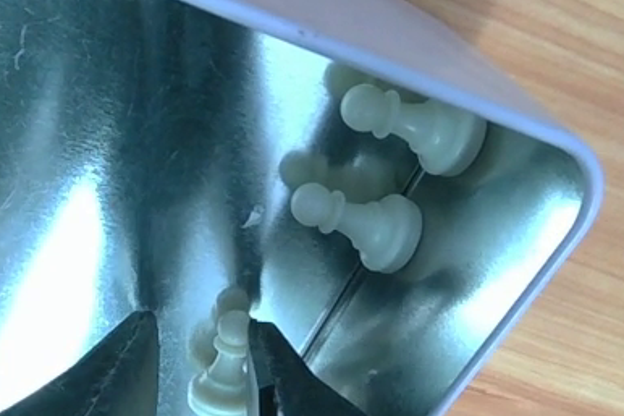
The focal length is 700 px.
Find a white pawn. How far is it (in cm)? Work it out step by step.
Location: (379, 224)
Edge pixels: (298, 220), (418, 237)
Apparent span = √((418 − 298)² + (237 − 220)²) = 121 px
Physical span ≈ 2.4 cm
Depth = focal length × physical span / apparent span = 700 × 2.4 / 121 = 13.9 cm
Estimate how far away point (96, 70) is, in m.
0.125
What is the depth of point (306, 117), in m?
0.132
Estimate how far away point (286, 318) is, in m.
0.161
